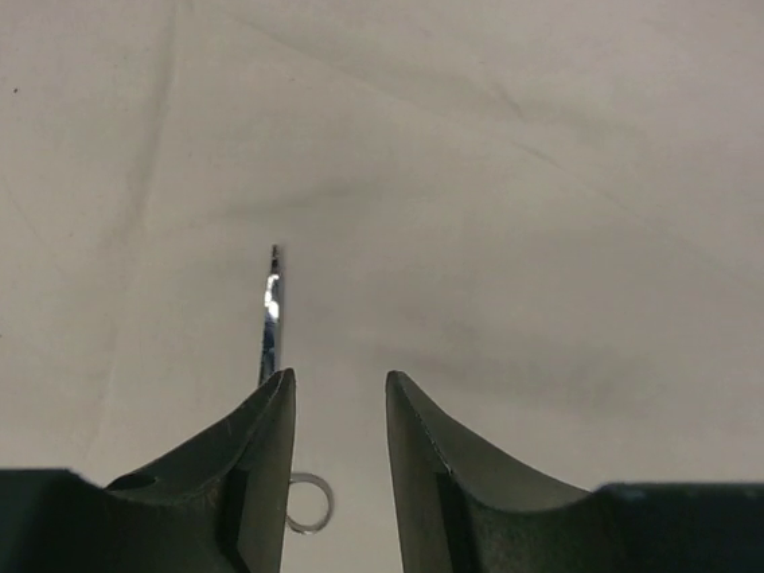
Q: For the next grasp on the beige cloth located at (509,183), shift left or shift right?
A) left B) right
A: B)
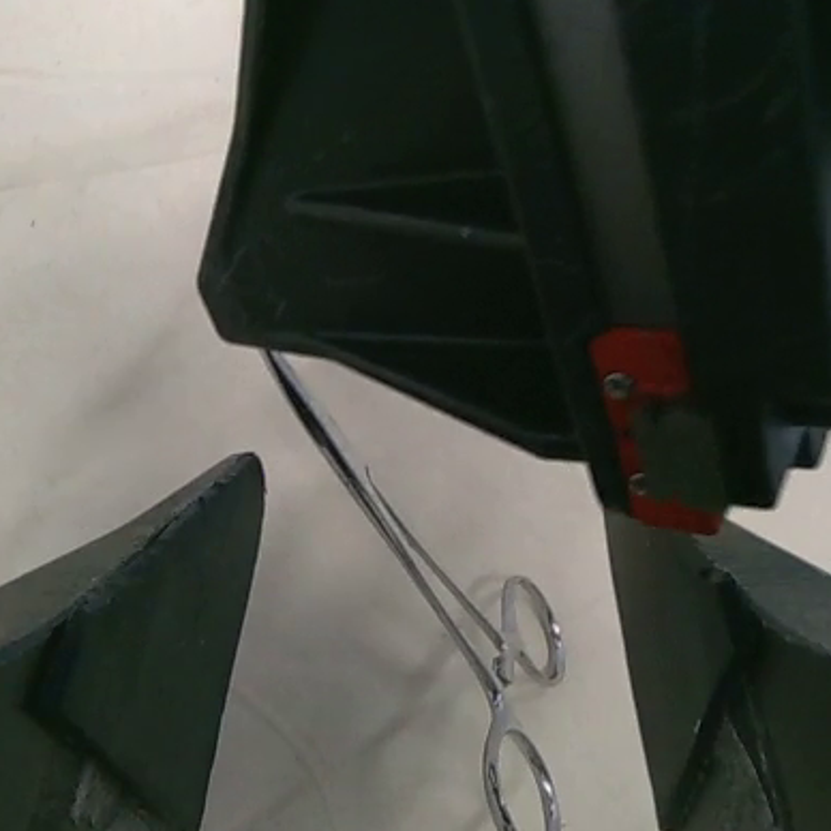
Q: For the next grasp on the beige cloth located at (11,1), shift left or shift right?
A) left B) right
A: A)
